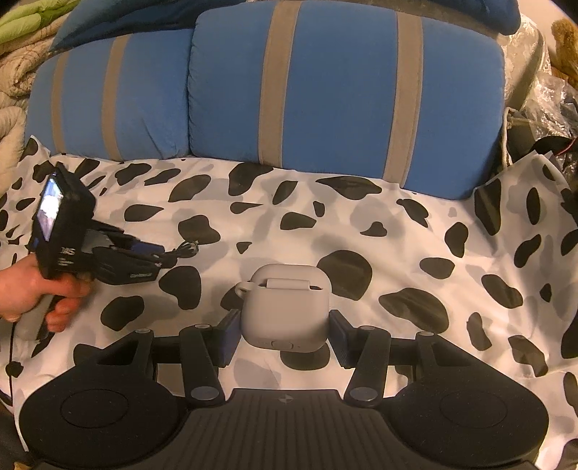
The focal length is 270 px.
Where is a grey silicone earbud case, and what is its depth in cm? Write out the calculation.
Location: (285, 307)
Opposite edges: (243, 305), (329, 310)
Span in pixels = sqrt((329 - 243)^2 + (310 - 305)^2) = 86 px
Physical span ≈ 4.3 cm
Depth = focal length * physical span / span in pixels = 270 * 4.3 / 86 = 13.5 cm
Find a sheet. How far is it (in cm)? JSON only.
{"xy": [415, 253], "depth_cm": 31.7}
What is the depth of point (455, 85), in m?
0.309
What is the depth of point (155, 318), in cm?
28.6
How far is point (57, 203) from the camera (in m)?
0.168
